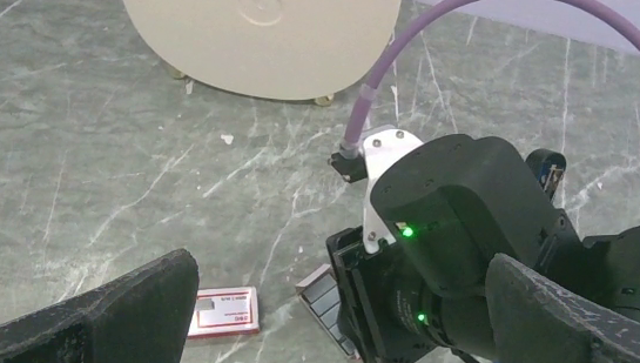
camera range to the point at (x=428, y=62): 63.2cm
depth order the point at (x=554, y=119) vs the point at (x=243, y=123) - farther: The point at (x=554, y=119)
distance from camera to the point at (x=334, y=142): 54.0cm
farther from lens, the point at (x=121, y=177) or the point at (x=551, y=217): The point at (x=121, y=177)
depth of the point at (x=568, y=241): 22.8cm
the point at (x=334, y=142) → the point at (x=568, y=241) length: 33.4cm
